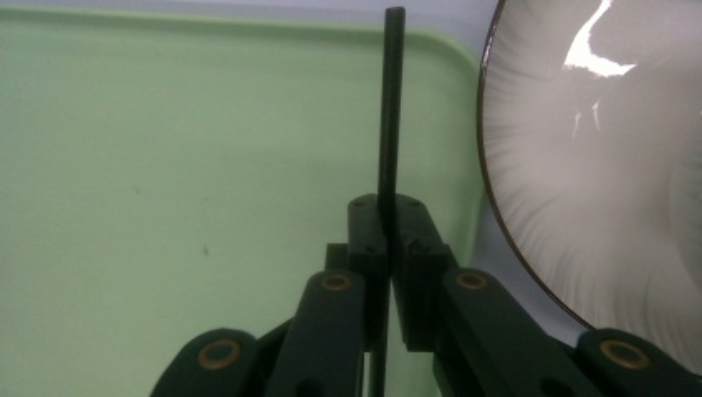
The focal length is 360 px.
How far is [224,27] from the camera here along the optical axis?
160 millimetres

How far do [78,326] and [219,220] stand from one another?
0.431 feet

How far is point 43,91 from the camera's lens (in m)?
0.193

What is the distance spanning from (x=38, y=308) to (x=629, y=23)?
33.8 cm

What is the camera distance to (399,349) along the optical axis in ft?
0.556

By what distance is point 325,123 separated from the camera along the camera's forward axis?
0.158 m

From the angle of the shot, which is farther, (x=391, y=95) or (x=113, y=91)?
(x=113, y=91)

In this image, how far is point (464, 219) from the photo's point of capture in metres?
0.149

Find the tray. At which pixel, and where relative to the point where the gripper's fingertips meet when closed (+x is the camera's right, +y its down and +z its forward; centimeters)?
[164, 166], offset (-10.4, -2.3, 7.1)

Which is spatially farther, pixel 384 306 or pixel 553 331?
pixel 553 331

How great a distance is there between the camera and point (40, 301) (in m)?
0.228

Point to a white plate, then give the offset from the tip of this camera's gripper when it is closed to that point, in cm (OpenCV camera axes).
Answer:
(578,166), offset (7.4, -1.8, 1.7)

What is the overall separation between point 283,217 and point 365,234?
95mm

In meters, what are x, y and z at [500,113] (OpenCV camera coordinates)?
(0.052, -0.029, 0.123)

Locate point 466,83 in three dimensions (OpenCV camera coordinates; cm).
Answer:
(4.5, -4.4, 13.9)

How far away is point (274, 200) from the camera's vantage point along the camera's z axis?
17.2 centimetres

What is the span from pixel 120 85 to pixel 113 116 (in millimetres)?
17

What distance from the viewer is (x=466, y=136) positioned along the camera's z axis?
143 millimetres

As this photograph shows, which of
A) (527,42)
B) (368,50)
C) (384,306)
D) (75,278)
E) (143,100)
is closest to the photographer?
(384,306)
